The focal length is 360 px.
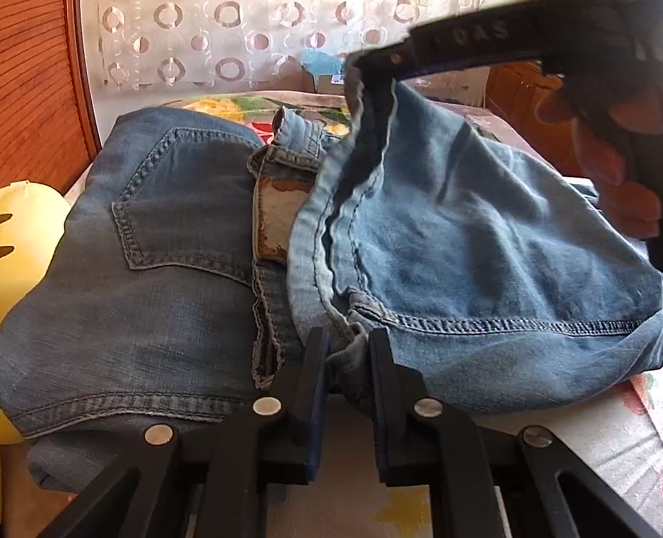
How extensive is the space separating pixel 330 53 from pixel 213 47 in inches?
24.42

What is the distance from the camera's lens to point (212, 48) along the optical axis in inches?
58.61

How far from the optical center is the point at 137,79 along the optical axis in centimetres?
150.2

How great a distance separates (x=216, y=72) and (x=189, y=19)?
335 millimetres

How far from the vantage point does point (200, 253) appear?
17.6 centimetres

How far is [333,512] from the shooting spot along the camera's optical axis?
138 millimetres

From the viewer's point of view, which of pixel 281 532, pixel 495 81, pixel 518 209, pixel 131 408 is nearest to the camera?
pixel 131 408

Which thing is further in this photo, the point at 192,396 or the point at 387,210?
the point at 387,210

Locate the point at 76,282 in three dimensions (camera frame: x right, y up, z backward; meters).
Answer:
(-0.137, -0.009, -0.155)

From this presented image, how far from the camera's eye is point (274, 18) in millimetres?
1443

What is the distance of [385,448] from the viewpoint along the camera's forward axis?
0.072 metres

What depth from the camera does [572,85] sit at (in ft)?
0.324

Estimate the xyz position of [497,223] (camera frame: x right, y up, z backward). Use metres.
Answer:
(0.118, 0.032, -0.232)

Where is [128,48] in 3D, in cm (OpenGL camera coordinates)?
(-108.2, 112.3, -136.3)

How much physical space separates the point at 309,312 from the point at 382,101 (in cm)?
11.4

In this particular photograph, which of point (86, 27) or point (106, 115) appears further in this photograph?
point (106, 115)

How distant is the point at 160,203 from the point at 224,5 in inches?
68.09

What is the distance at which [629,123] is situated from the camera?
87mm

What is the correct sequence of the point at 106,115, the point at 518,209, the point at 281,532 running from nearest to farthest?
the point at 281,532, the point at 518,209, the point at 106,115

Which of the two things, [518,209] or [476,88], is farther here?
[476,88]

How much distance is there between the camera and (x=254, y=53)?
61.34 inches

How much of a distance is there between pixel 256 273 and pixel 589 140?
161mm

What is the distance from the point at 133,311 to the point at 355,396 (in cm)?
10.3
